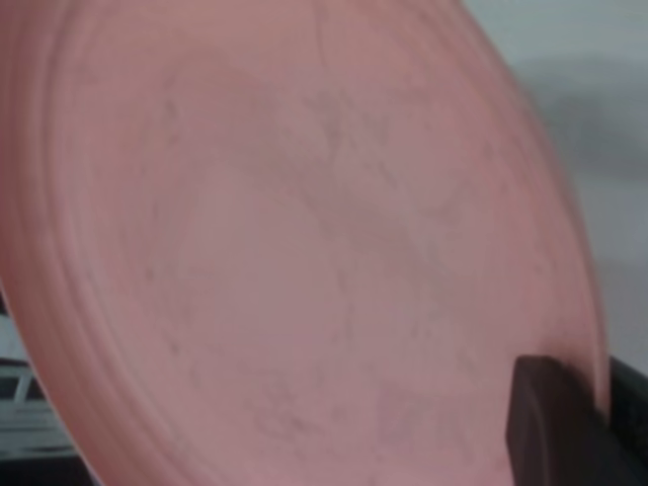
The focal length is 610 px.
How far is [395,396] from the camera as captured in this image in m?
0.157

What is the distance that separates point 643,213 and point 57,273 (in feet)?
0.641

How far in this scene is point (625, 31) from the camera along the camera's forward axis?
0.646 ft

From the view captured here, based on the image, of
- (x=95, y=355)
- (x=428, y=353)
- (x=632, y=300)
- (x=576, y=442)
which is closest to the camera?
(x=576, y=442)

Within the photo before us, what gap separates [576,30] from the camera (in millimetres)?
210

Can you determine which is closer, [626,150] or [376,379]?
[376,379]

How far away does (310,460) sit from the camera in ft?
0.610

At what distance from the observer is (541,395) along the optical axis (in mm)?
105

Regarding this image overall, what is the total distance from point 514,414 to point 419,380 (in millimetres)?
38

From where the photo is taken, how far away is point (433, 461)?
0.153 m

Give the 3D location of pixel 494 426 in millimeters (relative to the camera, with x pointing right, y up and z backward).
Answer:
(39, -40, -139)

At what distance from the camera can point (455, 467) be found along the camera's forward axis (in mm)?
149

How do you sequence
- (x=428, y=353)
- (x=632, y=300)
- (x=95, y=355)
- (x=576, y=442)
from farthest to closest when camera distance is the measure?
1. (x=95, y=355)
2. (x=632, y=300)
3. (x=428, y=353)
4. (x=576, y=442)

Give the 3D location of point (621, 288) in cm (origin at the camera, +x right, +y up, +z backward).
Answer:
(9.3, -1.2, -19.1)

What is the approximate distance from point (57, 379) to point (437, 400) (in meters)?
0.145

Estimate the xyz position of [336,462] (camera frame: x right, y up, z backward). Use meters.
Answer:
(0.005, -0.062, -0.179)

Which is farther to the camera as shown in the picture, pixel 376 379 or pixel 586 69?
pixel 586 69

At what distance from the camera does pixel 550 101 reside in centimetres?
21.4

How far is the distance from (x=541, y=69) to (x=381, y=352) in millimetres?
125

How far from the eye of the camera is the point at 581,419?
0.098 m

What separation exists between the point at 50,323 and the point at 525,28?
7.94 inches

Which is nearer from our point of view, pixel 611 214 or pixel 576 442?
pixel 576 442
